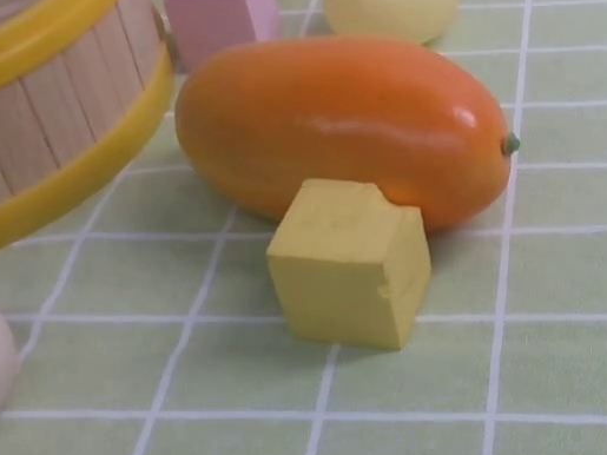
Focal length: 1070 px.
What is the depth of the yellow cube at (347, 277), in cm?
31.9
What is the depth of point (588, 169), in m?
0.38
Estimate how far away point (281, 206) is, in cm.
34.6
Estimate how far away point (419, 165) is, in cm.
32.0
